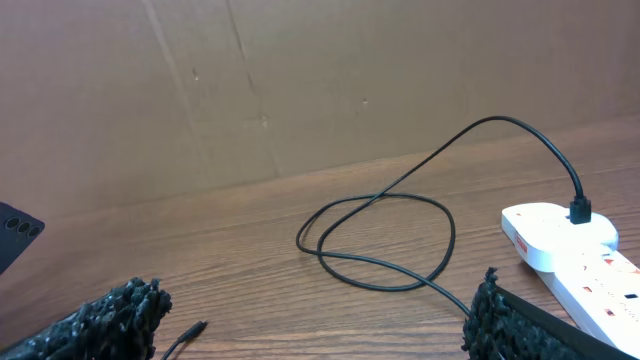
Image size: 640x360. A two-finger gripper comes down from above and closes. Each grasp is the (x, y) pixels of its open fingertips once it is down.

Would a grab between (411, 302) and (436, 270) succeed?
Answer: Yes

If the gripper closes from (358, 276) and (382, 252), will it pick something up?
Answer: No

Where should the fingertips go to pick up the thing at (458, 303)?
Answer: [[401, 285], [416, 270]]

